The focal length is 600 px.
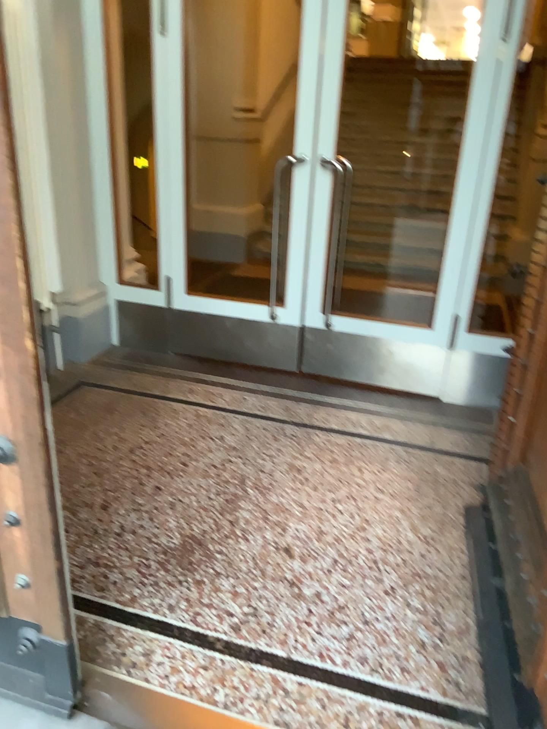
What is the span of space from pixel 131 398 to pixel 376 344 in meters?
1.40

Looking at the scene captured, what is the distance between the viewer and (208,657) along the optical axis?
178cm

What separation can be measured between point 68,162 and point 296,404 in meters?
1.86

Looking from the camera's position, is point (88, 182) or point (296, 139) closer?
point (296, 139)

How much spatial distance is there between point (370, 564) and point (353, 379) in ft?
5.08

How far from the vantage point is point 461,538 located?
230 centimetres

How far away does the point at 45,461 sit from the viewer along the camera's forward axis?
1313mm

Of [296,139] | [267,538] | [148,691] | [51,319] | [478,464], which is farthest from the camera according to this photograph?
[51,319]

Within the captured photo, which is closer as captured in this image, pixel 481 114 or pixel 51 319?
pixel 481 114

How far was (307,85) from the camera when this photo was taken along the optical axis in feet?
10.2

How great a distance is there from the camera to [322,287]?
3484 mm

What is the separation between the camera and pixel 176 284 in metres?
3.71

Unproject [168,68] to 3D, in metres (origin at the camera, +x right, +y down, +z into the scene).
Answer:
(-0.56, -1.55, 3.24)

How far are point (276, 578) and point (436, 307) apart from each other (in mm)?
1790

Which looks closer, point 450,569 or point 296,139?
point 450,569

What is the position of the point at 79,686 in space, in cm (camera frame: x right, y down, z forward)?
(-53, 90, 165)

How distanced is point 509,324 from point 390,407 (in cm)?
76

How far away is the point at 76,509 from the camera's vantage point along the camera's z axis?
2.39m

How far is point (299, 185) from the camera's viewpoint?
10.8ft

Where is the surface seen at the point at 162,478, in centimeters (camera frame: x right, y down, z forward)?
(-48, 53, 262)

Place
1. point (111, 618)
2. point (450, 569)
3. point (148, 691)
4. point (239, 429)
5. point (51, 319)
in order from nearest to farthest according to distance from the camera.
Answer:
point (148, 691), point (111, 618), point (450, 569), point (239, 429), point (51, 319)

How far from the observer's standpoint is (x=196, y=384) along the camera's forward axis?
11.4ft

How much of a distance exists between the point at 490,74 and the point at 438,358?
4.74ft
